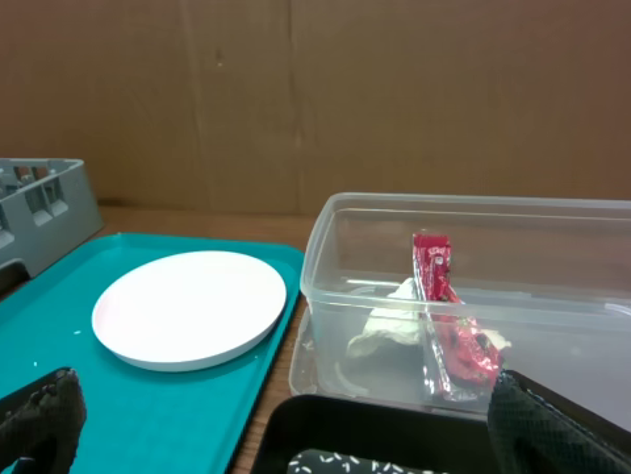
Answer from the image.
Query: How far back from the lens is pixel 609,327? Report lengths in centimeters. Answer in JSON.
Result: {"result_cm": 25.2}
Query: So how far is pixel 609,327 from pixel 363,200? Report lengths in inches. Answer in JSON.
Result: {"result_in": 8.6}
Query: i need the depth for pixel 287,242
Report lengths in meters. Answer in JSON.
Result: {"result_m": 0.561}
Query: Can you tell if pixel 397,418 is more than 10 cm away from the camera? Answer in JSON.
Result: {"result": true}
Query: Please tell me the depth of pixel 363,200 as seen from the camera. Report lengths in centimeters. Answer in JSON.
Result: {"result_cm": 41.2}
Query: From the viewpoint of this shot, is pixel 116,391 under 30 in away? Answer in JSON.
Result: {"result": true}
